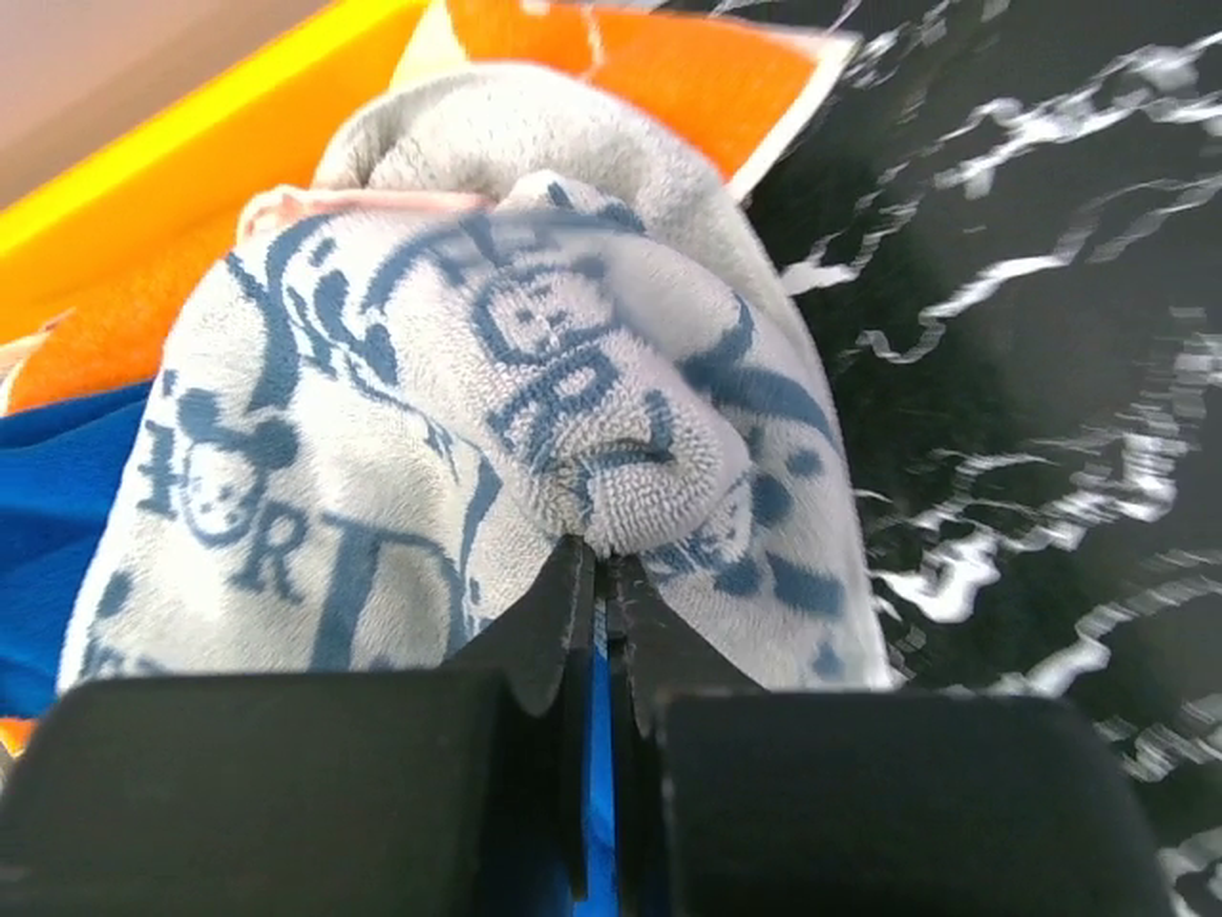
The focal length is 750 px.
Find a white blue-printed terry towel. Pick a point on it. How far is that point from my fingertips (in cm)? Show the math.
Where the fingertips would meet: at (604, 562), depth ~ 14.9 cm
White blue-printed terry towel: at (478, 383), depth ~ 14.4 cm
Forward = object depth - fingertip depth = 14.4 - 14.9 = -0.5 cm
Right of the fingertips ~ -2.4 cm
Down from the fingertips ~ -3.5 cm
Distance = sqrt(forward**2 + right**2 + down**2) = sqrt((-0.5)**2 + (-2.4)**2 + (-3.5)**2) = 4.3 cm
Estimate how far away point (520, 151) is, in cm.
19.1
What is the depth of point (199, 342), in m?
0.188
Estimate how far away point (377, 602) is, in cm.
18.3
